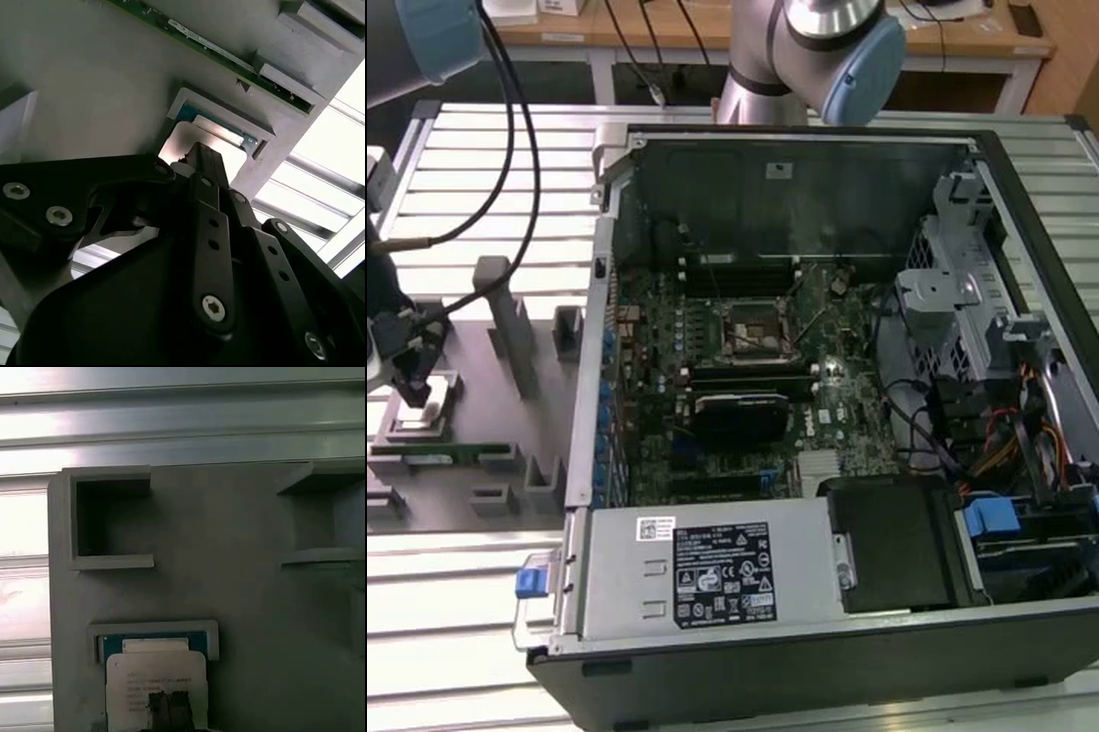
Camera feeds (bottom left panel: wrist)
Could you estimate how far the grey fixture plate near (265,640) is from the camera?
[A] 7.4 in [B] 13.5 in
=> [A]
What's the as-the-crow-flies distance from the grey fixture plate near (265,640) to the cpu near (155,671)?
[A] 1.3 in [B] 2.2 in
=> [B]
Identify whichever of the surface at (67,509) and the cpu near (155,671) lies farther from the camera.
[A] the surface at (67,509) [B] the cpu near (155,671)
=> [B]
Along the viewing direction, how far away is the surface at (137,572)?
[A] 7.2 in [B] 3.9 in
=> [A]
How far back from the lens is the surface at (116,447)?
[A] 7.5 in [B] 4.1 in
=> [A]
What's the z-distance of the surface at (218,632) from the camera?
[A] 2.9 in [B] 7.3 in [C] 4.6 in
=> [B]
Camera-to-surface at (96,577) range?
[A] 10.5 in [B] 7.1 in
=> [B]
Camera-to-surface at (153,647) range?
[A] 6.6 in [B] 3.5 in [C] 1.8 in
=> [A]
